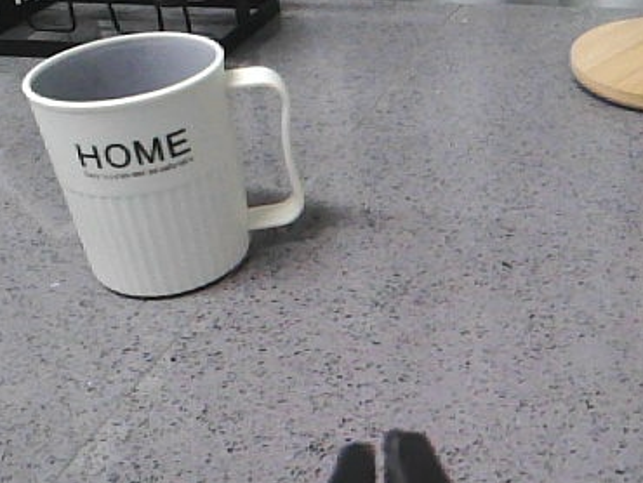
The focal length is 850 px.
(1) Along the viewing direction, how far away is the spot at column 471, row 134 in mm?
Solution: 483 millimeters
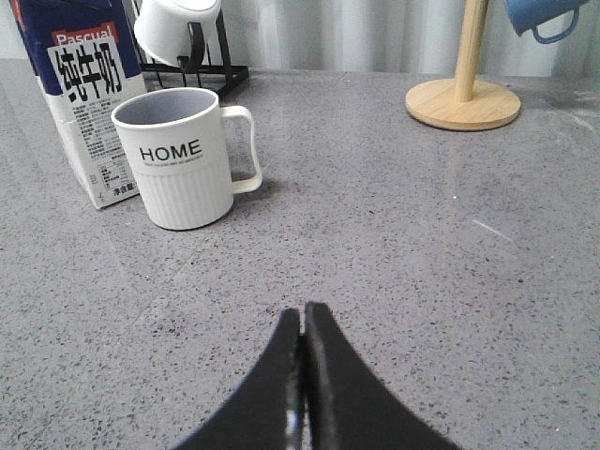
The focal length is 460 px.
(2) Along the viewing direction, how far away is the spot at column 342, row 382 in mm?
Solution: 79 millimeters
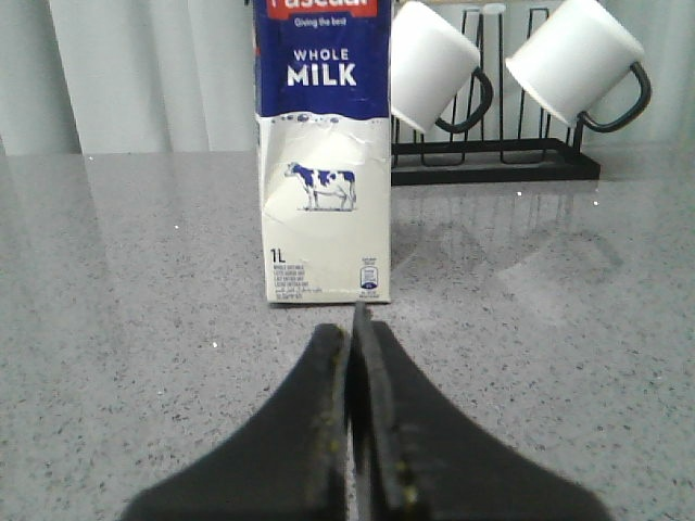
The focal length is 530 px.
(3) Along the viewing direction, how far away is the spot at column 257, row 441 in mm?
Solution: 68 millimeters
